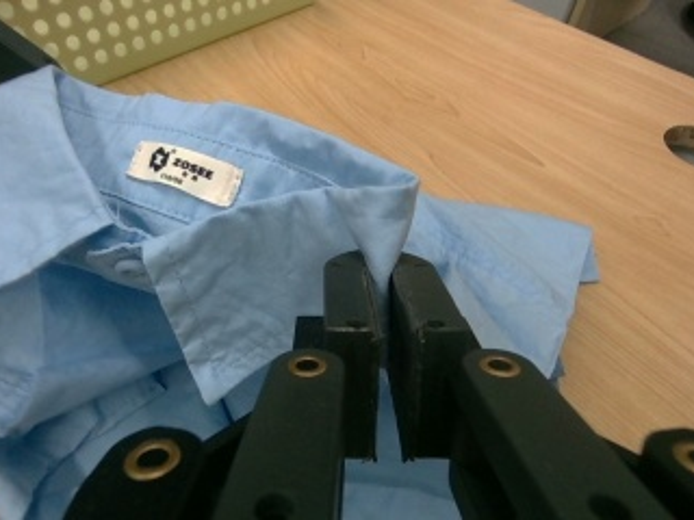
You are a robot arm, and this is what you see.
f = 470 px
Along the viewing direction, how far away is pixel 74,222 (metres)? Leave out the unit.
0.104
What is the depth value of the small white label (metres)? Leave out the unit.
0.138
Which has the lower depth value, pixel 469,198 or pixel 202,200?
pixel 202,200
